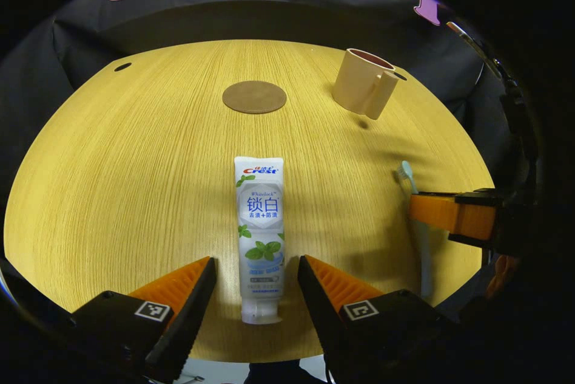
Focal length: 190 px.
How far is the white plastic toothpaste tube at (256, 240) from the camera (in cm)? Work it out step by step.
Actual span ≈ 3.0 cm
Edges: (238, 241), (284, 240)
Apparent span = √((284 - 238)² + (241 - 240)²) = 46 px
Distance = focal length × actual span / apparent span = 190 × 3.0 / 46 = 12.4 cm
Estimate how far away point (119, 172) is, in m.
0.161
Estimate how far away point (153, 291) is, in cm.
8.0
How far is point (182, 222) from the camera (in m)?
0.142
